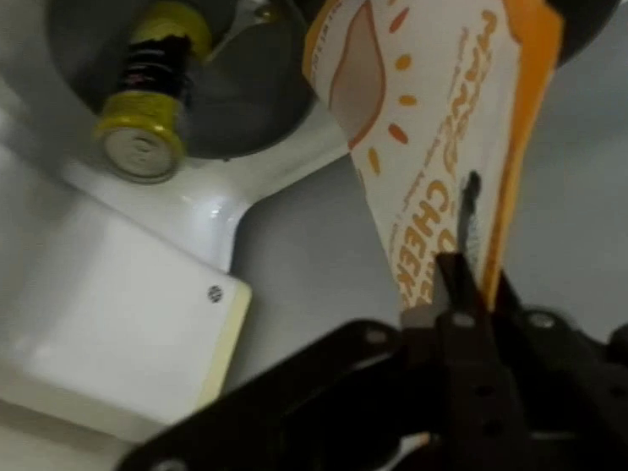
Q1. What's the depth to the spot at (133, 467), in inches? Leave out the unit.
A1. 3.4

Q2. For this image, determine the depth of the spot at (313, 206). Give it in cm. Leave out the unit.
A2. 65.9

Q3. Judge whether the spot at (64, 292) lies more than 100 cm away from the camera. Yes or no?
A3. no

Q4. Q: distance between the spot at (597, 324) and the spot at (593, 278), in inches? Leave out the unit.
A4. 1.4

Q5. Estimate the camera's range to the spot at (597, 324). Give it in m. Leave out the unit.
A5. 0.437

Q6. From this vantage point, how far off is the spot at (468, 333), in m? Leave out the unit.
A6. 0.121

